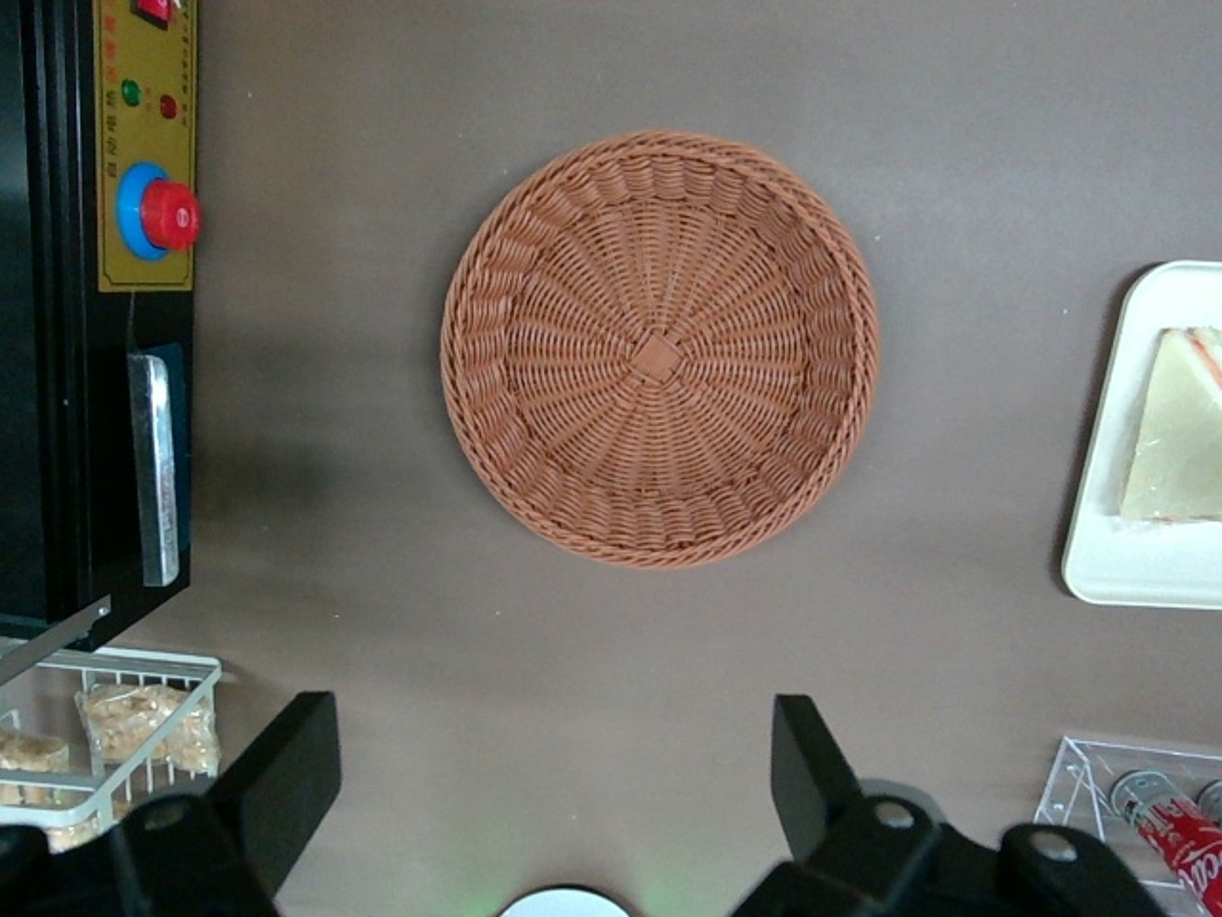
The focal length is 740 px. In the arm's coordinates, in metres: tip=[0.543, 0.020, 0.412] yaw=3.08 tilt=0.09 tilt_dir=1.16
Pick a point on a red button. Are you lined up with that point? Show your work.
Red button: at (167, 205)
Where the gripper would land: (613, 403)
Gap right in the image ≈ -0.270 m
Gap up in the image ≈ 0.138 m
Image right, in the arm's axes = (cos(yaw), sin(yaw)) = (cos(3.08), sin(3.08)) = (-0.998, 0.062)
Image up, in the arm's axes = (-sin(yaw), cos(yaw)) = (-0.062, -0.998)
Move = gap right × image right + gap up × image up = -0.270 × (-0.998, 0.062) + 0.138 × (-0.062, -0.998) = (0.261, -0.154) m
Goal = tip + move = (0.543, 0.020) + (0.261, -0.154) = (0.804, -0.134) m
Length of the move = √(0.261² + (-0.154)²) = 0.303 m
Lined up (within 0.02 m)? 0.303 ≥ 0.02, so no
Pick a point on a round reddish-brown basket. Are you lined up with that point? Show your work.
Round reddish-brown basket: at (659, 333)
Where the gripper would land: (613, 403)
Gap right in the image ≈ 0.034 m
Gap up in the image ≈ 0.051 m
Image right, in the arm's axes = (cos(yaw), sin(yaw)) = (cos(3.08), sin(3.08)) = (-0.998, 0.062)
Image up, in the arm's axes = (-sin(yaw), cos(yaw)) = (-0.062, -0.998)
Move = gap right × image right + gap up × image up = 0.034 × (-0.998, 0.062) + 0.051 × (-0.062, -0.998) = (-0.037, -0.049) m
Goal = tip + move = (0.543, 0.020) + (-0.037, -0.049) = (0.506, -0.029) m
Length of the move = √((-0.037)² + (-0.049)²) = 0.061 m
Lined up (within 0.02 m)? 0.061 ≥ 0.02, so no
